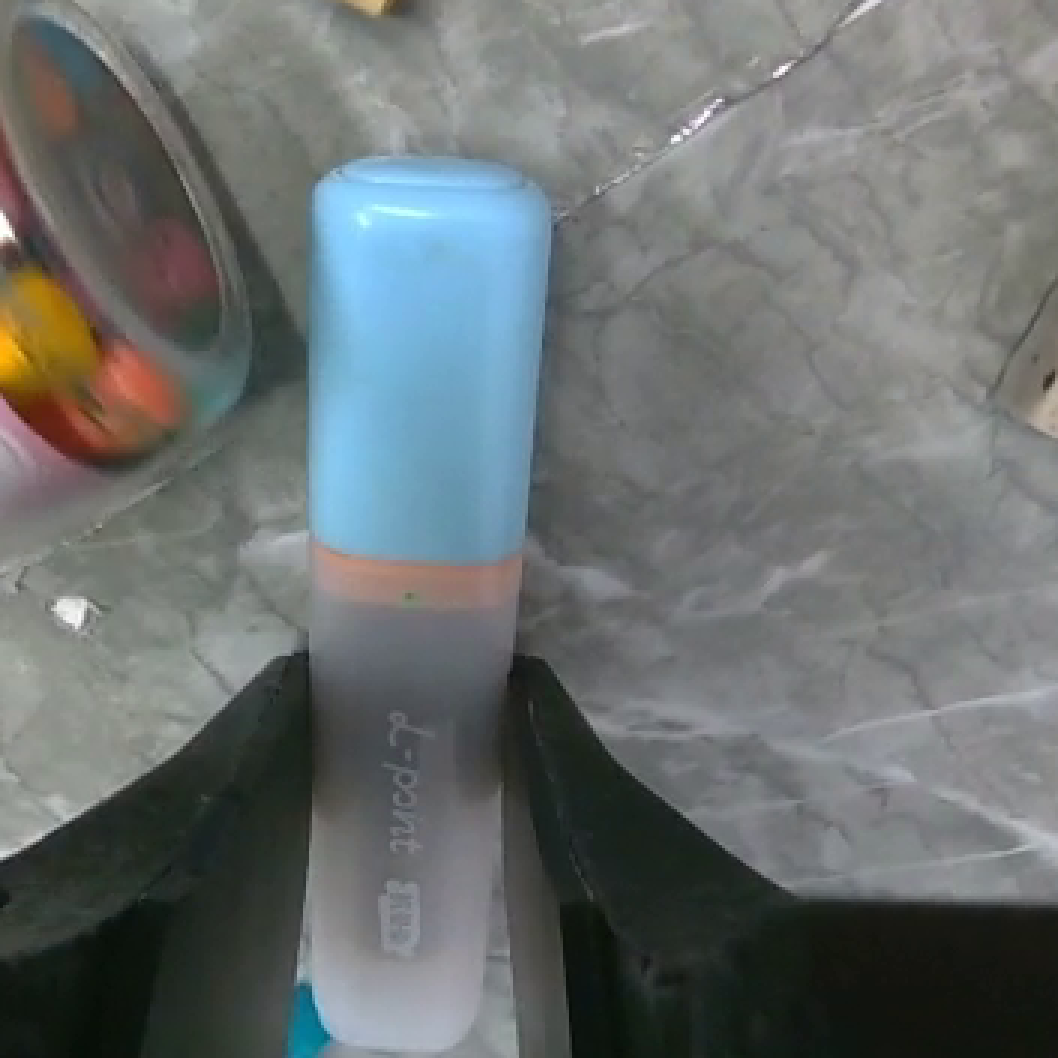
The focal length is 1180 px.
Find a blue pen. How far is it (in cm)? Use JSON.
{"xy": [430, 244], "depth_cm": 11.0}
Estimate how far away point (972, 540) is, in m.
0.142
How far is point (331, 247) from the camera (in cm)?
11.2
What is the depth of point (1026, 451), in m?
0.137
